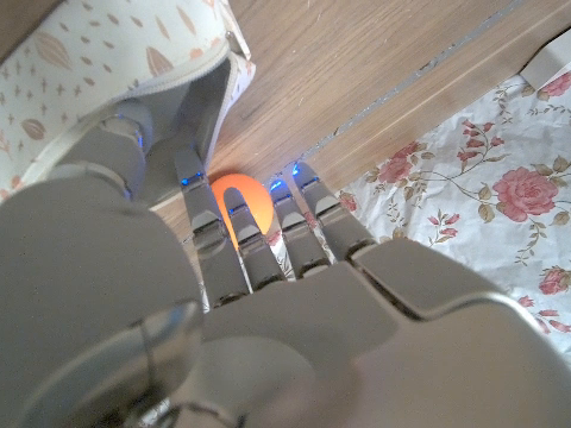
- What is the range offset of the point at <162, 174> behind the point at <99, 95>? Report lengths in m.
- 0.060 m.
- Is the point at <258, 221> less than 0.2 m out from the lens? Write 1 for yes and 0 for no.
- 0
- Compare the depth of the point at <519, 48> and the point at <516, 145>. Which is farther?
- The point at <516, 145>.
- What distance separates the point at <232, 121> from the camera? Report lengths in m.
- 0.216 m.
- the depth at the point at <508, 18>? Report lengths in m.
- 0.319 m.
